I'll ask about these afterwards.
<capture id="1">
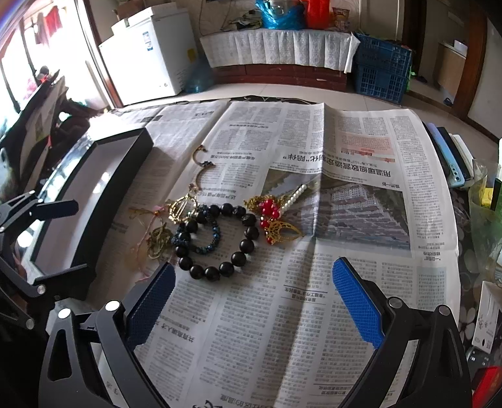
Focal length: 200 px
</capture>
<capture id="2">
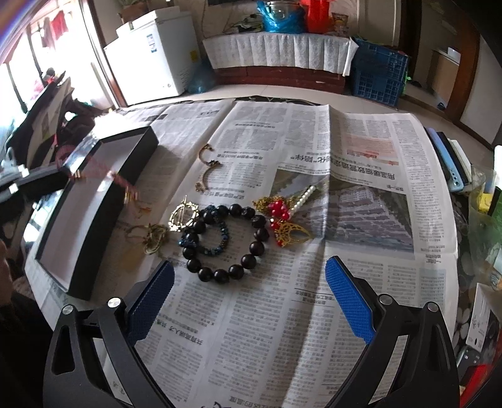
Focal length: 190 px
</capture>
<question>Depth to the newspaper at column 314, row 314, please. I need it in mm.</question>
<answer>144 millimeters.</answer>
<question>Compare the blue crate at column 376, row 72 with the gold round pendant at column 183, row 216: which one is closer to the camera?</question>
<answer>The gold round pendant.</answer>
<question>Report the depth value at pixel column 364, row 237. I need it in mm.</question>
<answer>178 millimeters.</answer>
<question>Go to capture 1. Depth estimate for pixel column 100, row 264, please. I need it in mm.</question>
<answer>205 millimeters.</answer>
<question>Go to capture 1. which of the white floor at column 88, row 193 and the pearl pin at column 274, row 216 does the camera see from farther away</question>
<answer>The white floor.</answer>
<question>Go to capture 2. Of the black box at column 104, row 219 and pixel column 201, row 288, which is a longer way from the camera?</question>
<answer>The black box at column 104, row 219.</answer>
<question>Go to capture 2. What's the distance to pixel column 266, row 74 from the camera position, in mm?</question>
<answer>1313 millimeters.</answer>
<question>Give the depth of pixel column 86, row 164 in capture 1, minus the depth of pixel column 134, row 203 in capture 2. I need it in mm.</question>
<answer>76 millimeters.</answer>
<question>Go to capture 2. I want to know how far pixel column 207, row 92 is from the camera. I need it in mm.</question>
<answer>1453 millimeters.</answer>
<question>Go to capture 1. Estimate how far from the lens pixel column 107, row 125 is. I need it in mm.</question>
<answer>471 millimeters.</answer>
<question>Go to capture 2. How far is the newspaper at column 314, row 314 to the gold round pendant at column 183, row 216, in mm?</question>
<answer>175 millimeters.</answer>
